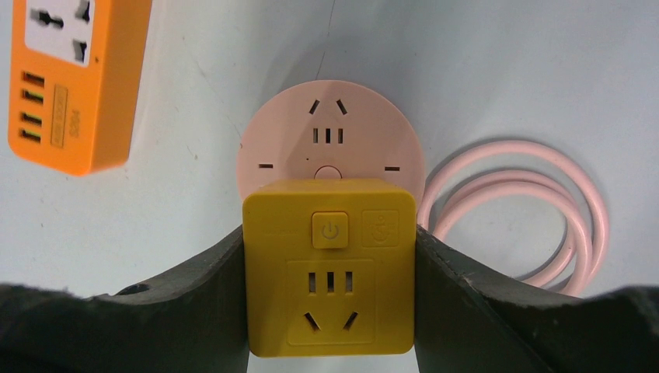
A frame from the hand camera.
Operator: Who is nearer to the camera, the spot at (316, 337) or the spot at (545, 239)?
Robot: the spot at (316, 337)
Operator: Is the spot at (460, 207) less than 10 centimeters from the camera? Yes or no?
Robot: no
Operator: What distance is the spot at (400, 259) from the camera at? (Unit: centimetres)
Robot: 10.9 centimeters
Operator: How much distance separates the camera from the spot at (230, 42)? (Unit: centimetres)
Robot: 18.9 centimeters
Operator: Let me know whether the spot at (13, 209) is farther from the camera than 40 centimeters. Yes or no?
Robot: no
Operator: Distance of the spot at (17, 23) from the lens? (Unit: centimetres)
Robot: 16.6 centimeters
Operator: I'd like to know the distance between the spot at (17, 23) and the spot at (545, 239). (Unit: centimetres)
Robot: 31.0 centimeters
Operator: how far away is the spot at (230, 42) from the spot at (400, 259)
(Unit: centimetres)
Robot: 15.5 centimeters
